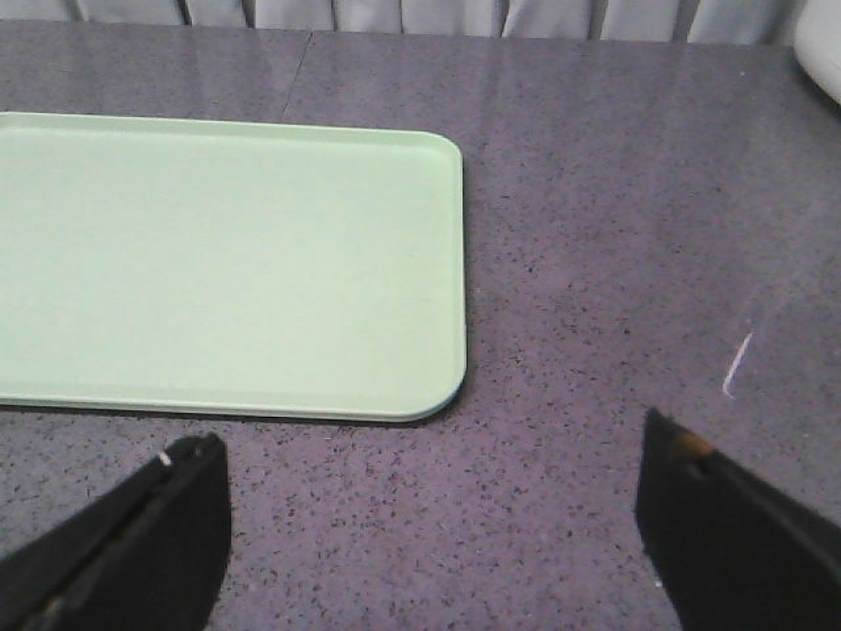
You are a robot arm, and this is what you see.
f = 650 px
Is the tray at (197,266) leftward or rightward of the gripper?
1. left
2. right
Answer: 1.
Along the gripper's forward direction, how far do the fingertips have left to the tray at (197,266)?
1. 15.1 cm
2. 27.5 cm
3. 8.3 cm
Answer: 2.
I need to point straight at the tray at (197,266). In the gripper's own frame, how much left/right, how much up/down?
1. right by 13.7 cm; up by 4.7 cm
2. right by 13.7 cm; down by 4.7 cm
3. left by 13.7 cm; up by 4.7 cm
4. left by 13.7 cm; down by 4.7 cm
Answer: 4.
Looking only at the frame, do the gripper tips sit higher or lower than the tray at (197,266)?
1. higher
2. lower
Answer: 2.
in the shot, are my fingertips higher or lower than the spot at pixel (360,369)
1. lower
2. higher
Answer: 1.
